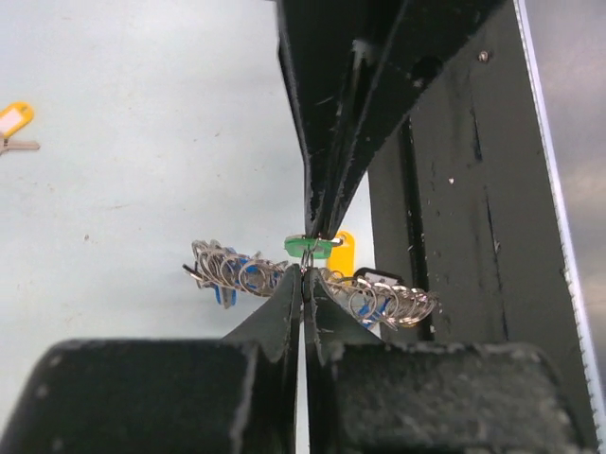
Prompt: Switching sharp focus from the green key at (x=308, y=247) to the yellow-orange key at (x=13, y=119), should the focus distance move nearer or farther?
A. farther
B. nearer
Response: A. farther

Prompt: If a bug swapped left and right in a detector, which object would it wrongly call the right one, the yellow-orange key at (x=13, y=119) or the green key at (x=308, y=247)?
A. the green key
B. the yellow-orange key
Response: B. the yellow-orange key

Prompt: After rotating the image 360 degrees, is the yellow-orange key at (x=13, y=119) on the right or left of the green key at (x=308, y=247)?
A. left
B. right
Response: A. left

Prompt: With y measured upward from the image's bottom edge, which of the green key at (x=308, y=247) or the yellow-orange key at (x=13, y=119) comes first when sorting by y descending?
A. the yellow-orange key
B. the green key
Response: A. the yellow-orange key

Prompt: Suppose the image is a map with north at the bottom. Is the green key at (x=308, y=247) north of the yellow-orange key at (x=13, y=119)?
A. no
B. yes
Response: B. yes

